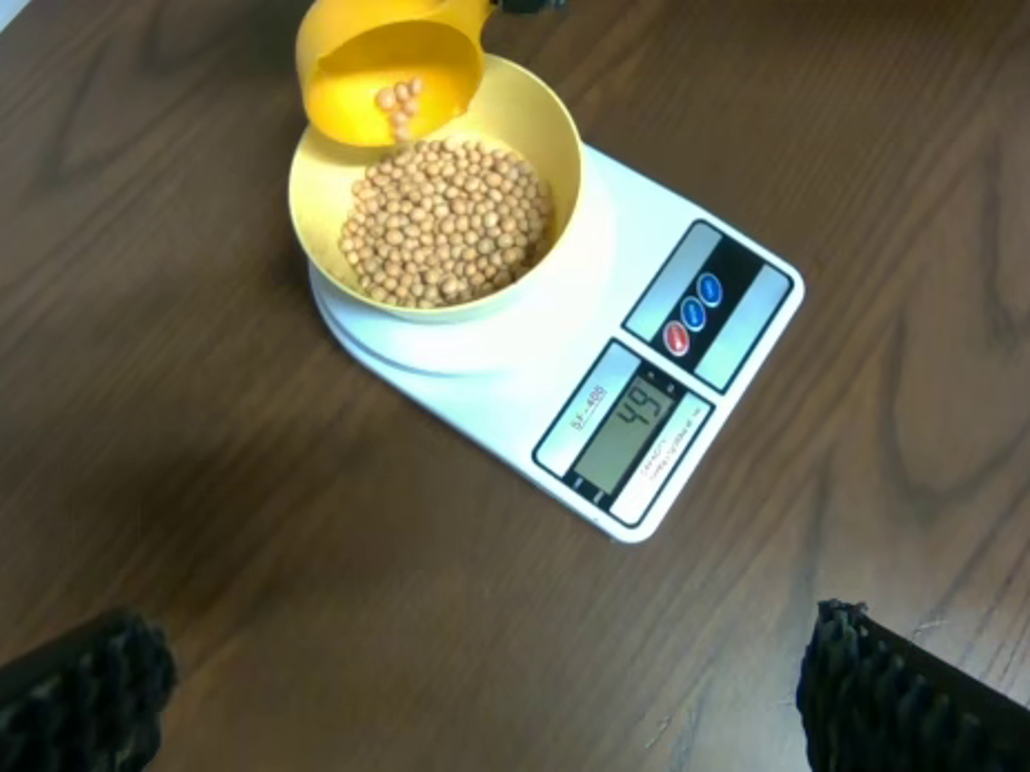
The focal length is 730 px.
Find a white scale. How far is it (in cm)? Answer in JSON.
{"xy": [590, 381], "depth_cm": 31.9}
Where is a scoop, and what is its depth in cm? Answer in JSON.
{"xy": [374, 43], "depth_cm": 24.6}
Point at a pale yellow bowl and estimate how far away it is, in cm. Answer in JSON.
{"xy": [517, 114], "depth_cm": 31.2}
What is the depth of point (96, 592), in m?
0.33
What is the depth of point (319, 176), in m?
0.31
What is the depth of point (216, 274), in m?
0.38
